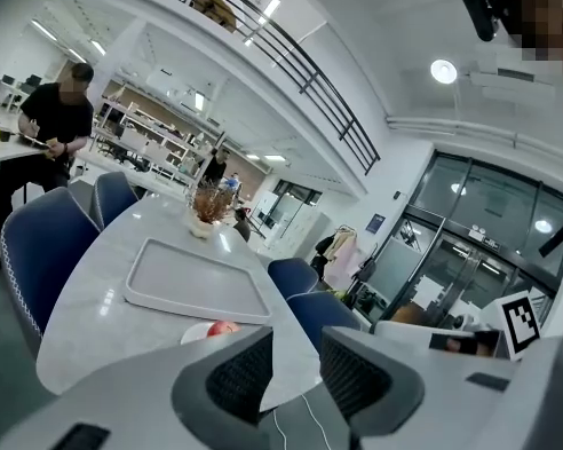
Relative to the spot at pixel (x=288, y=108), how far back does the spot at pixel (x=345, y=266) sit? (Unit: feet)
Around 2.8 feet deeper.

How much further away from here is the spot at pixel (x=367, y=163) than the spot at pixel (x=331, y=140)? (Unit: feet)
My estimate is 2.9 feet.

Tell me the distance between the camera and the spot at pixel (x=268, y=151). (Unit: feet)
Maybe 16.7 feet.

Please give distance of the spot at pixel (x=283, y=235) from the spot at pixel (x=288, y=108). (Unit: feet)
Estimated: 10.5 feet.

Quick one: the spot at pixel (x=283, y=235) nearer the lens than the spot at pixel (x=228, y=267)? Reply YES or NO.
NO

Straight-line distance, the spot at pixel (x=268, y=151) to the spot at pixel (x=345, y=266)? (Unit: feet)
12.8 feet or so.

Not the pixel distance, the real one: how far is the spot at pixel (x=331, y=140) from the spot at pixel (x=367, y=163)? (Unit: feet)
Somewhere around 4.9 feet.

